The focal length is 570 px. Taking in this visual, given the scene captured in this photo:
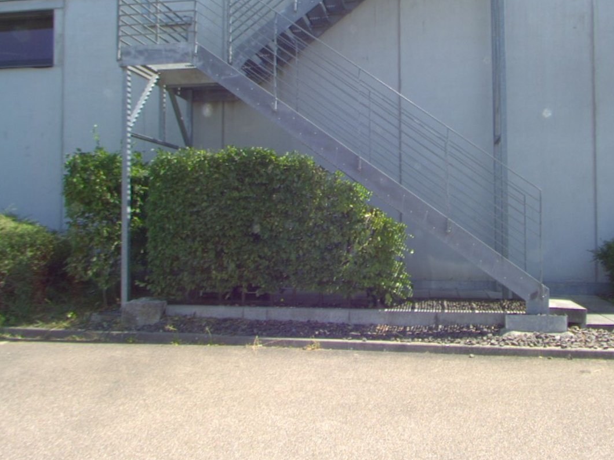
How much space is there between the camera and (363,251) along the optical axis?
668 cm

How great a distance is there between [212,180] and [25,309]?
2.80m

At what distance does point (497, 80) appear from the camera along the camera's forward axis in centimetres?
812

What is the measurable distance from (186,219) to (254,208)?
868 millimetres

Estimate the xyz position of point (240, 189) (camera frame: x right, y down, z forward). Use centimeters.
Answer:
(-79, -47, 689)

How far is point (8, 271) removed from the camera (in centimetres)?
734

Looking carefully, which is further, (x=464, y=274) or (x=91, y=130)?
(x=91, y=130)

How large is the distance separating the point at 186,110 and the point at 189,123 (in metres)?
0.32

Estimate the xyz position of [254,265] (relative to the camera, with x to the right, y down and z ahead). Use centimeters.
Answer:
(-61, 40, 685)

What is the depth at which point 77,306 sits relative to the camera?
754 centimetres

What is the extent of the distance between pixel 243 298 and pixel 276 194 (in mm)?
1537

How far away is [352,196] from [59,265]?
4.69 meters

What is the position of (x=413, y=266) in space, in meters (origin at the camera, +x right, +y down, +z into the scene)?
(1.65, 0.53, 8.74)

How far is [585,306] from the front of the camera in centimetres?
741

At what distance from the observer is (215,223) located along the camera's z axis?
6.89 metres

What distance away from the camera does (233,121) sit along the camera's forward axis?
366 inches

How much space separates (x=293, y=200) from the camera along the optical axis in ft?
22.0

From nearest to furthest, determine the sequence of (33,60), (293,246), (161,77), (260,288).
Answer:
(293,246)
(260,288)
(161,77)
(33,60)

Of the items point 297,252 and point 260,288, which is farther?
point 260,288

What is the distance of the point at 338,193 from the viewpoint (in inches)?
259

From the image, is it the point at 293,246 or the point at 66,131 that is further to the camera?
the point at 66,131

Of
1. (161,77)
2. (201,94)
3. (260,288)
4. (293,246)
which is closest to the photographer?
(293,246)

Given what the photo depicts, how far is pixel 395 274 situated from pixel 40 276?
4716 mm
